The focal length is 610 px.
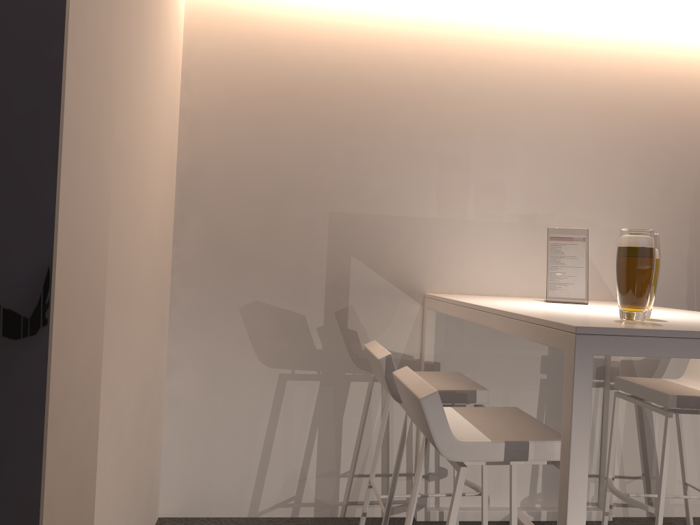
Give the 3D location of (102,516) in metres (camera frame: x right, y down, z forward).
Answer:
(-0.75, 0.77, 1.83)

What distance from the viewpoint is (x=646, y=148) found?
308 centimetres

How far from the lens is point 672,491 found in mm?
3108

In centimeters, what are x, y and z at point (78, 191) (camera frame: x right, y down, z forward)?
(-65, -17, 146)

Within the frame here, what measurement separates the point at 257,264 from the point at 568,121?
1.70m

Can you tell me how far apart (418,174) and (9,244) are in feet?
6.54

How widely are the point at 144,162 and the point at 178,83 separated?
30.1 inches

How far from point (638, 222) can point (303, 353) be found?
181 cm

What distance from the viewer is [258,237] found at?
2.85 metres

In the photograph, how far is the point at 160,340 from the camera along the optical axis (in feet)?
8.65

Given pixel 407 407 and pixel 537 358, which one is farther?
pixel 537 358

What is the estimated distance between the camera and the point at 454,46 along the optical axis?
2.96 metres

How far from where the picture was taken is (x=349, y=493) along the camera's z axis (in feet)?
9.53

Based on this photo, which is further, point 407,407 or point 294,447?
point 294,447

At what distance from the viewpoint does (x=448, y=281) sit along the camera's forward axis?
9.72 ft

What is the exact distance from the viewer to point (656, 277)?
1.84m

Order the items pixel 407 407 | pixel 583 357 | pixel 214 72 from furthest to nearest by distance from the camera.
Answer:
pixel 214 72 > pixel 407 407 > pixel 583 357

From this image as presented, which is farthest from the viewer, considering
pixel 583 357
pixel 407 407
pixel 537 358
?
pixel 537 358

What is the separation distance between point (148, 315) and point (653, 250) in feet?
5.81

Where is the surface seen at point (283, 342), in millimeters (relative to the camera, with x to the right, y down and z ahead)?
(-315, 380, 2866)

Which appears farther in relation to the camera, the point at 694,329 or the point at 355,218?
the point at 355,218

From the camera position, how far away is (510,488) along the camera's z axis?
208 cm

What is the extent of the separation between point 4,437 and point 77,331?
29 centimetres
